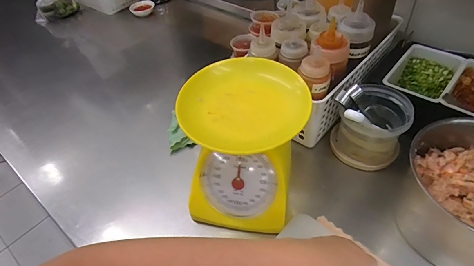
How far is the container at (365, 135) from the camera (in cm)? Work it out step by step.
Opposite edges: (372, 84), (372, 170)
Physical span: about 13.7 cm
Apparent span = 170 - 84 = 86 px
Focal length: about 320 px
Depth = focal length * physical span / apparent span = 320 * 13.7 / 86 = 51.0 cm
